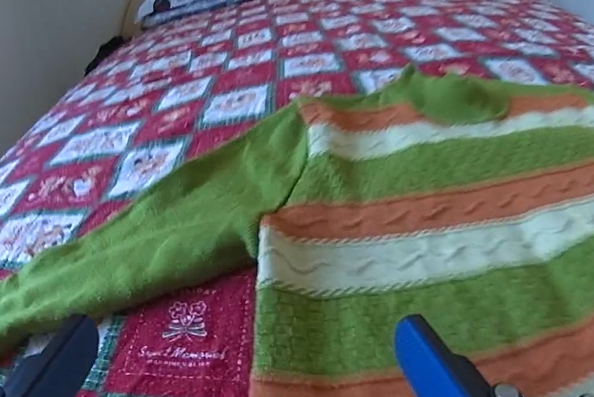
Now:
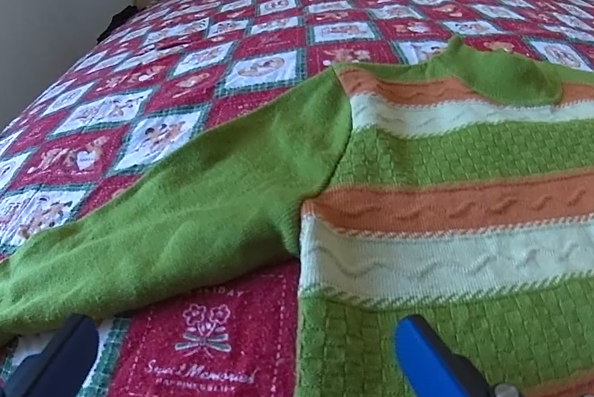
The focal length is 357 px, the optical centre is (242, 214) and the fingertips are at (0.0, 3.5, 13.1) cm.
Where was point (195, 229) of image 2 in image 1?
[177, 242]
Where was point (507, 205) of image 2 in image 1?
[441, 211]
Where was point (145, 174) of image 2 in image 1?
[135, 199]
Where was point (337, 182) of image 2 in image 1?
[292, 200]
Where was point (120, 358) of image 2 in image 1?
[118, 346]
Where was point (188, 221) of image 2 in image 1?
[171, 236]
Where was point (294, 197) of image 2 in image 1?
[255, 214]
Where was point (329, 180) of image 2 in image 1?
[286, 199]
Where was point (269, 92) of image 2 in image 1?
[241, 125]
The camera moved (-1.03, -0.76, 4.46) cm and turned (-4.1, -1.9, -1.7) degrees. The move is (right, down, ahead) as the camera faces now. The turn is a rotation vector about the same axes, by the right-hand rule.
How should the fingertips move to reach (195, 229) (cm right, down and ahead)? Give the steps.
Same point in image 1: (177, 242)
Lens distortion: small
With the camera's turn undone = (177, 242) rotated by (4.1, 1.9, 1.7) degrees = (189, 215)
Shift in y = 215 - 229 = -14 px
Pixels from centre = 215 - 214 = 1 px
Depth = (focal length * move down - pixels from centre * move ahead) / shift = (357 * (-0.76) - 1 * 4.46) / (-14) = (-271.32 - 4.46) / (-14) = -275.78 / (-14) = 19.7 cm
Right of the camera = (x - centre x) * depth / focal length = (195 - 242) * 19.7 / 357 = -2.6 cm
Down from the camera = (y - centre y) * depth / focal length = (229 - 214) * 19.7 / 357 = 0.8 cm
From the fingertips = (right, down, depth) - fingertips = (-2.6, 0.8, 19.7) - (0.0, 3.5, 13.1) = (-2.6, -2.7, 6.6) cm
Would the fingertips close on that exact spot? no
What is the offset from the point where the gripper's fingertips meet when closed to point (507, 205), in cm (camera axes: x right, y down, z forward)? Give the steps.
Same point in image 1: (441, 211)
Lens distortion: too large to triangulate
Estimated depth ≈ 15.3 cm
Right of the camera ≈ 14.2 cm
Down from the camera ≈ -0.5 cm
From the fingertips = (right, down, depth) - fingertips = (14.2, -0.5, 15.3) - (0.0, 3.5, 13.1) = (14.2, -4.0, 2.2) cm
Would the fingertips close on that exact spot? no
